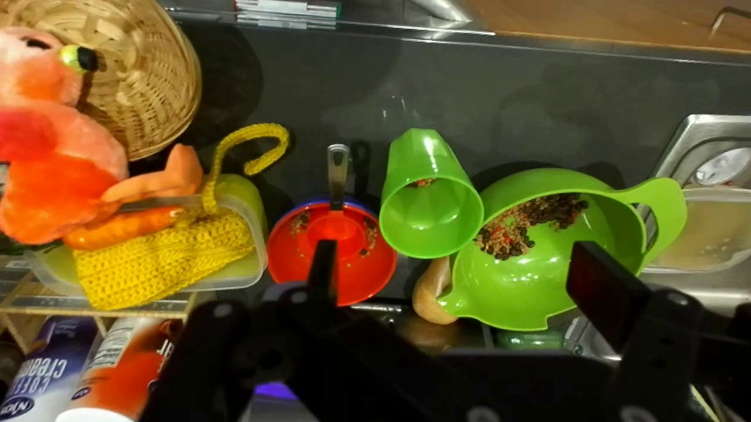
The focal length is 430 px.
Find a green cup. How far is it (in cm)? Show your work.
Location: (431, 214)
Opposite edges: (426, 258), (440, 136)
Apparent size = sqrt((440 - 426)^2 + (258 - 136)^2) = 123 px
True size ≈ 11.6 cm
Distance from the camera = focal length * true size / apparent size = 430 * 11.6 / 123 = 40.6 cm
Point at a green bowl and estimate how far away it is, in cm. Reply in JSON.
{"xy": [507, 293], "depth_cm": 50.3}
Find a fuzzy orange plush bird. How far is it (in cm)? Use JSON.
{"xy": [63, 154], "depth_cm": 31.7}
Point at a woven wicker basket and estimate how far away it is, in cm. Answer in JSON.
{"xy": [142, 98], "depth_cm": 38.8}
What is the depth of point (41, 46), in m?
0.35
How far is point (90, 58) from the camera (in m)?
0.36
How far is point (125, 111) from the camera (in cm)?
39.0
